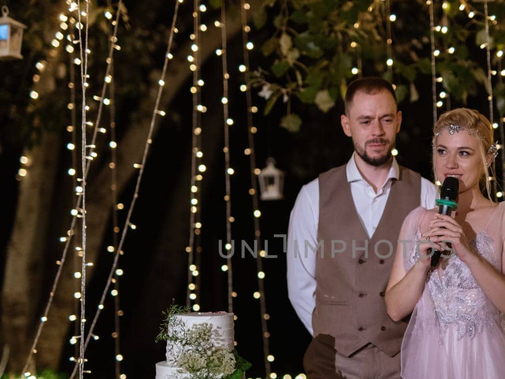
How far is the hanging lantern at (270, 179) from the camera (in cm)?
596.5
